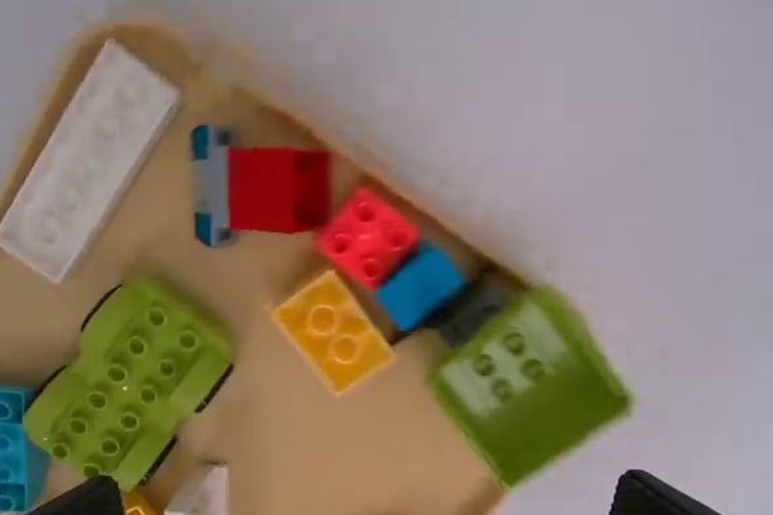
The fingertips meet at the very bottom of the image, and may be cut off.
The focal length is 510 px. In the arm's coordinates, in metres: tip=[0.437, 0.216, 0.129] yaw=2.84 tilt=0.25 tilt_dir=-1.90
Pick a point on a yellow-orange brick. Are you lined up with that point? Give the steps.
Yellow-orange brick: pixel (331, 334)
Spot straight below the gripper: (366, 331)
Offset right in the picture ~ -0.015 m
Offset up in the picture ~ -0.002 m
Picture right, in the arm's axes = (cos(yaw), sin(yaw)) = (cos(2.84), sin(2.84)) = (-0.955, 0.297)
Picture up, in the arm's axes = (-sin(yaw), cos(yaw)) = (-0.297, -0.955)
Move = offset right * picture right + offset up * picture up = -0.015 * (-0.955, 0.297) + (-0.002) * (-0.297, -0.955) = (0.015, -0.003) m
New position = tip + move = (0.437, 0.216) + (0.015, -0.003) = (0.452, 0.213) m
Length of the move = sqrt(0.015**2 + (-0.003)**2) = 0.015 m
Lined up (within 0.02 m)? 0.015 < 0.02, so yes
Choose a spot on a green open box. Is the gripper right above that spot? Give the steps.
Green open box: pixel (533, 386)
Spot straight below the gripper: (366, 331)
Offset right in the picture ~ 0.071 m
Offset up in the picture ~ -0.022 m
Picture right, in the arm's axes = (cos(yaw), sin(yaw)) = (cos(2.84), sin(2.84)) = (-0.955, 0.297)
Picture up, in the arm's axes = (-sin(yaw), cos(yaw)) = (-0.297, -0.955)
Move = offset right * picture right + offset up * picture up = 0.071 * (-0.955, 0.297) + (-0.022) * (-0.297, -0.955) = (-0.061, 0.042) m
New position = tip + move = (0.437, 0.216) + (-0.061, 0.042) = (0.376, 0.258) m
Length of the move = sqrt((-0.061)**2 + 0.042**2) = 0.074 m
Lined up (within 0.02 m)? 0.074 >= 0.02, so no
